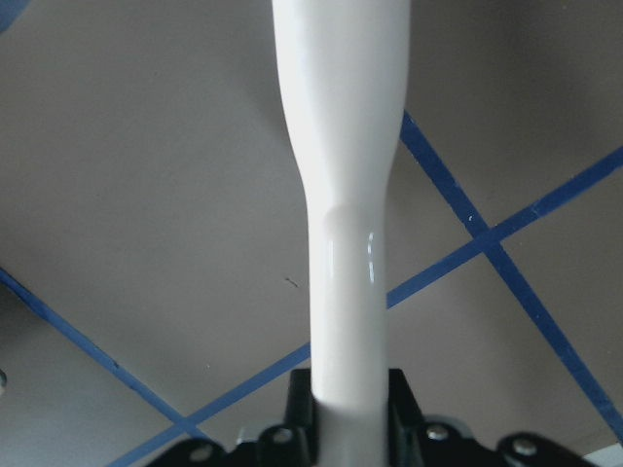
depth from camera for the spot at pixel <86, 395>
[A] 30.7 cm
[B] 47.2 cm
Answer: [A] 30.7 cm
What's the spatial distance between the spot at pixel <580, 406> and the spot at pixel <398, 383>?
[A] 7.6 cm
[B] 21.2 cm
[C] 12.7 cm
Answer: [B] 21.2 cm
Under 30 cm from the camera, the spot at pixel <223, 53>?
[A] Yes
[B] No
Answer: [A] Yes
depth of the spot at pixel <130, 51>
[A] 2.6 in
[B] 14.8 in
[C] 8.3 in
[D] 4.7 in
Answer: [C] 8.3 in
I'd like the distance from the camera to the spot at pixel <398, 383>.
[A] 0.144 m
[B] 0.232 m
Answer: [A] 0.144 m
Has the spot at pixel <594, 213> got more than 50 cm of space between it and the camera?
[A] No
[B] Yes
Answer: [A] No
